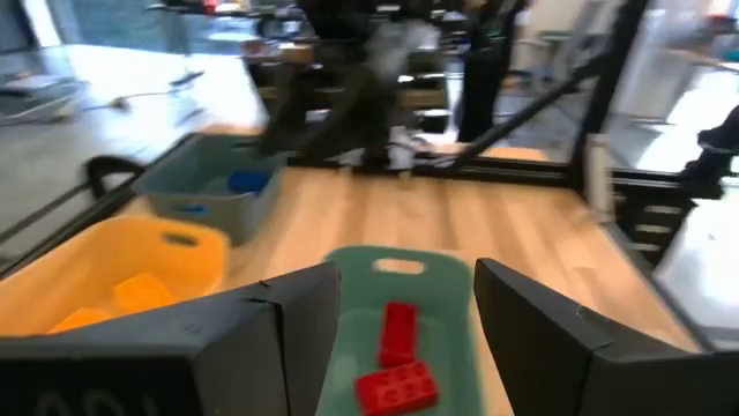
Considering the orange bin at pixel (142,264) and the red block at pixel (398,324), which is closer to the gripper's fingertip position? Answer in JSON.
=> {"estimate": "red block"}
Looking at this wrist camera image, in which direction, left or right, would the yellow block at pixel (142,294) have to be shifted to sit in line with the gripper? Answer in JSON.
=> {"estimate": "right"}
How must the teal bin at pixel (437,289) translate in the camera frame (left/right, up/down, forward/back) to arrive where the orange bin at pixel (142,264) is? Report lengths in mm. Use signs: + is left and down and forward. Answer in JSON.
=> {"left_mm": 318, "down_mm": -21, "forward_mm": 30}
